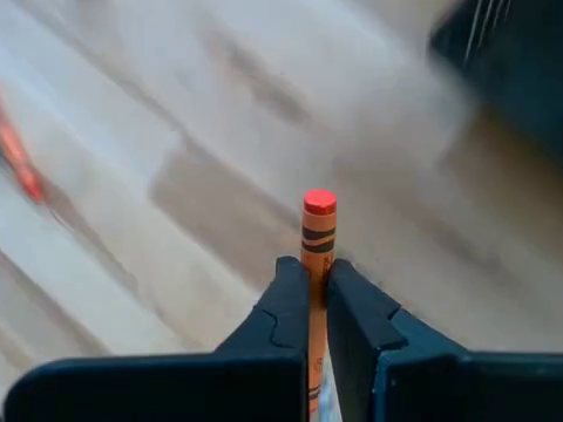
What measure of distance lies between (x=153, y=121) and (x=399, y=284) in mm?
145

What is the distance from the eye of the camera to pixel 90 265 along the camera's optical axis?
0.704ft

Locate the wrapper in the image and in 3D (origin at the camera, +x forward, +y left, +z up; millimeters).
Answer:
[313, 272], at (96, -8, -16)

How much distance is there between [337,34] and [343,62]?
0.49 inches

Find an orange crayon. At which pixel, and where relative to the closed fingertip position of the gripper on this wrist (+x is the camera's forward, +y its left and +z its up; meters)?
(317, 232), offset (-0.015, 0.004, 0.013)

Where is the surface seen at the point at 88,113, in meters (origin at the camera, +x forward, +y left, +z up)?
(0.203, 0.102, 0.052)

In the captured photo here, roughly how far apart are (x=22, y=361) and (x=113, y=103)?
0.558 ft

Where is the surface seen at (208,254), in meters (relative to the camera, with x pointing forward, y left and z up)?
(0.196, 0.037, -0.023)

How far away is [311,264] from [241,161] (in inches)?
3.93

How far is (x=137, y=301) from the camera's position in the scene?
0.210m

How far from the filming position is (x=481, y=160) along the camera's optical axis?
0.524ft

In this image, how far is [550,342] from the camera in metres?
0.162

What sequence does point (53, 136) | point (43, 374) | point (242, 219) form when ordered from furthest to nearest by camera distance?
point (53, 136)
point (242, 219)
point (43, 374)

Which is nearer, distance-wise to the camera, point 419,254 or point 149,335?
point 419,254

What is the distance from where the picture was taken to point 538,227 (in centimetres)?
15.8

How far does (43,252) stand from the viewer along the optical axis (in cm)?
22.1

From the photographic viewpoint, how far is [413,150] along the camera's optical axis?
16.6cm

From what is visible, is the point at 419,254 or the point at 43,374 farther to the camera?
the point at 419,254

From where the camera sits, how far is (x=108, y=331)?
21.7 cm
